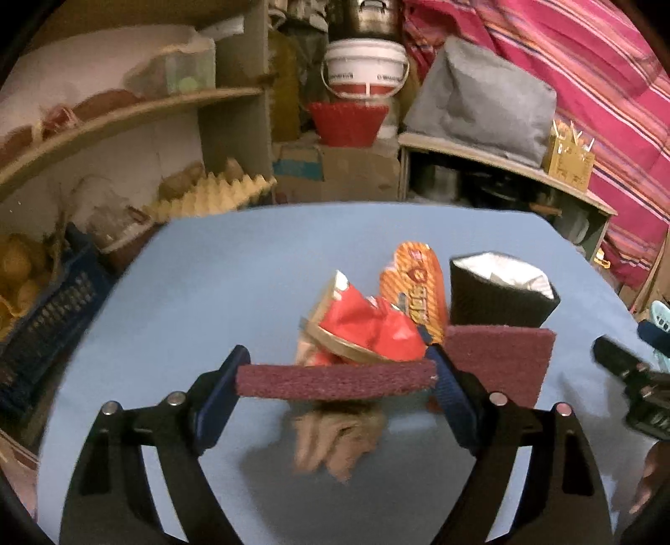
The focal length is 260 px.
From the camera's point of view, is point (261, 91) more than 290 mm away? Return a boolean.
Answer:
True
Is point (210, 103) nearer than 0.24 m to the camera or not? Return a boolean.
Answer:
False
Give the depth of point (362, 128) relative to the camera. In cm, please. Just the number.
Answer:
61.5
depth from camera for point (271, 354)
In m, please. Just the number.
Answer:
0.188
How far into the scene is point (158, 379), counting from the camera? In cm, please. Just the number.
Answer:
16.1
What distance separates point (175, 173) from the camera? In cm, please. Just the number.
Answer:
61.7
